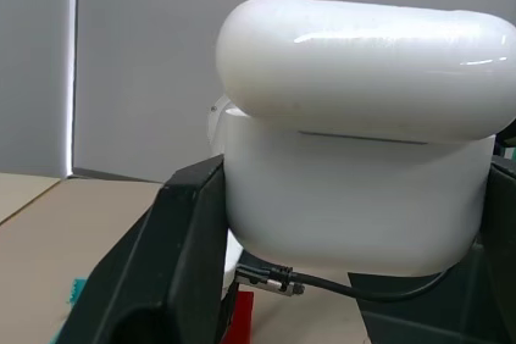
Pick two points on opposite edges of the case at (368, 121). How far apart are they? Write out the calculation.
Actual size ≈ 4.9 cm
Edge pixels: (355, 272), (379, 5)
Size in pixels = √((379 − 355)² + (272 − 5)²) = 268 px
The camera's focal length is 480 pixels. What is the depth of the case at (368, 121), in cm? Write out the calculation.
Depth = focal length × actual size / size in pixels = 480 × 4.9 / 268 = 8.8 cm
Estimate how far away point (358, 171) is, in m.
0.086
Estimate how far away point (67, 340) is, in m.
0.061
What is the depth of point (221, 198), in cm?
9.3
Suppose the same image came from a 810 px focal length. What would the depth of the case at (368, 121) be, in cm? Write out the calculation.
Depth = focal length × actual size / size in pixels = 810 × 4.9 / 268 = 14.8 cm
